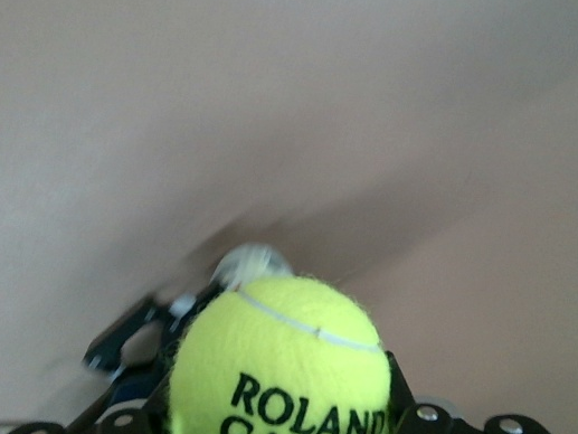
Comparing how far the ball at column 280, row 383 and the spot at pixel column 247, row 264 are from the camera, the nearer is the ball at column 280, row 383.
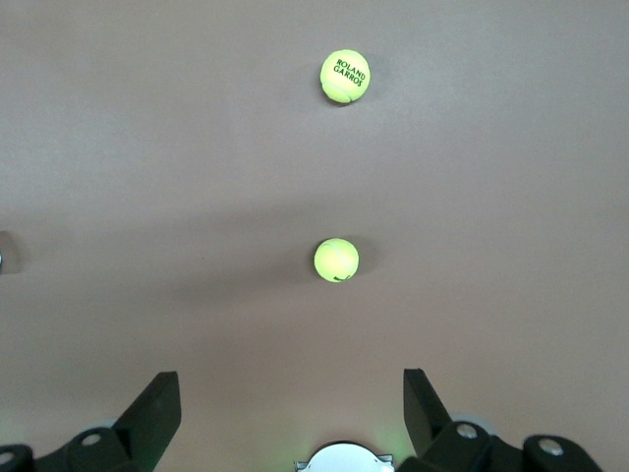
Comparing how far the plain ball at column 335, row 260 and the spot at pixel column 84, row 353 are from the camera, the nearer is the plain ball at column 335, row 260.
